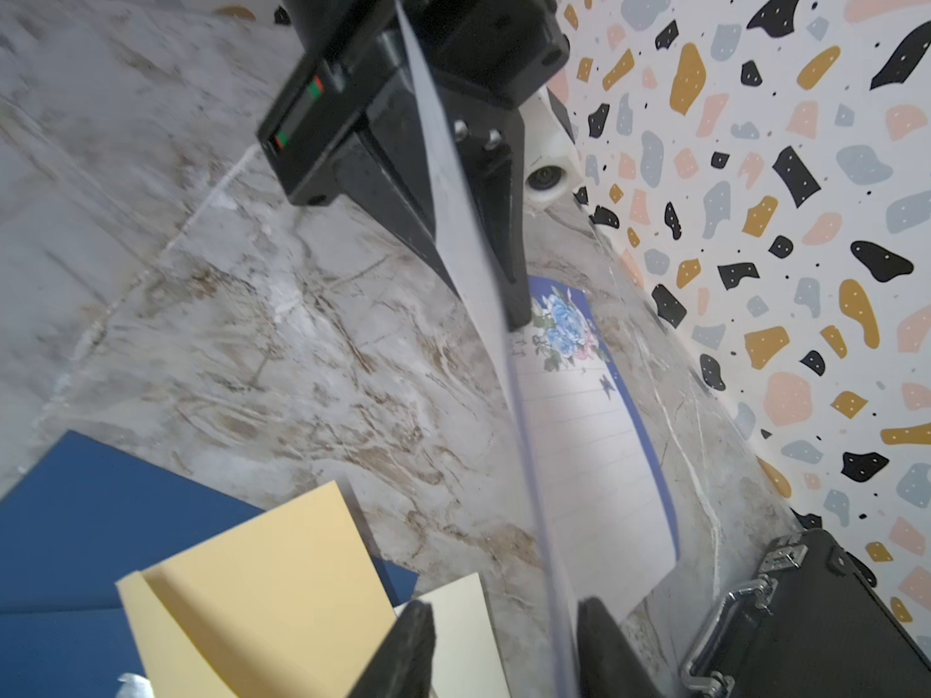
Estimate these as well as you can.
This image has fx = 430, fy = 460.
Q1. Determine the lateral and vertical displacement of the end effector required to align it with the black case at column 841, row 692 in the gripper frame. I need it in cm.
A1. right: 24.7, down: 25.1

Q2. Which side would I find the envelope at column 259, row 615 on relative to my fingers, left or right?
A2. left

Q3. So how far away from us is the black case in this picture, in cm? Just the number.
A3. 31.9

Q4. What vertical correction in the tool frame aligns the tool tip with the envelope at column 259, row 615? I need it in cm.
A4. down: 12.6

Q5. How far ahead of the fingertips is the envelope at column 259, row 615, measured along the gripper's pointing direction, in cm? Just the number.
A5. 9.1

